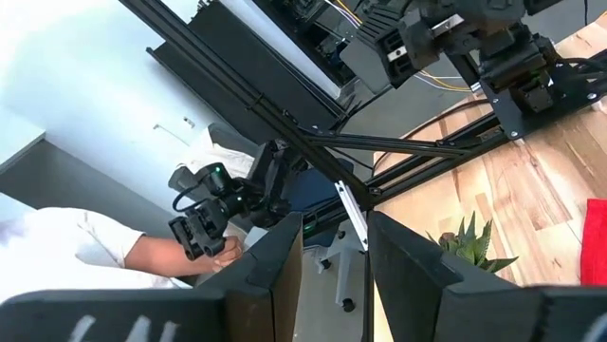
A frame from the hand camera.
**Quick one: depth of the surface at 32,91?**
roughly 2.72m

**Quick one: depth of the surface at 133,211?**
roughly 3.36m

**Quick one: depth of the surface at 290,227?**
roughly 0.09m

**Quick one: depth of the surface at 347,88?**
roughly 3.63m

